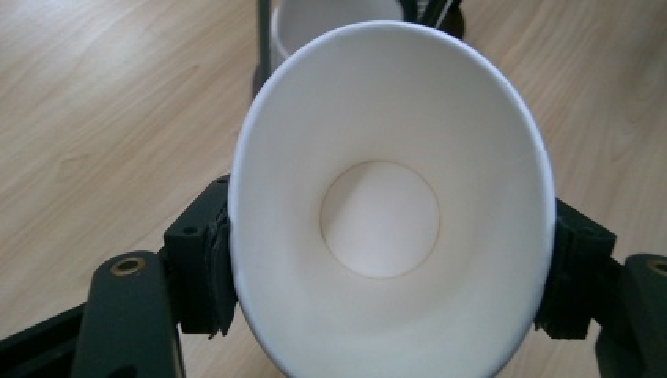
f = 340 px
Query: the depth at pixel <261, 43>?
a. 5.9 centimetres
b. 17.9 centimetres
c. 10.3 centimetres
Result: b
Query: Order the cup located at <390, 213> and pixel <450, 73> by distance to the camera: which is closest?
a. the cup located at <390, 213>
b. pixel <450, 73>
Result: b
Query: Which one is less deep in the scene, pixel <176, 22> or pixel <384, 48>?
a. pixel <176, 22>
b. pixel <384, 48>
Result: b
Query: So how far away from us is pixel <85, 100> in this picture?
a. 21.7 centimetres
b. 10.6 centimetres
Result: a
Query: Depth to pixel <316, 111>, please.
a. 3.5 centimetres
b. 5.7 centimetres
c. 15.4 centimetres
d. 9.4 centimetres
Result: d
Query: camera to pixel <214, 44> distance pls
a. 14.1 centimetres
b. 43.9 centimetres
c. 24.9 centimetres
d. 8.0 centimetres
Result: c
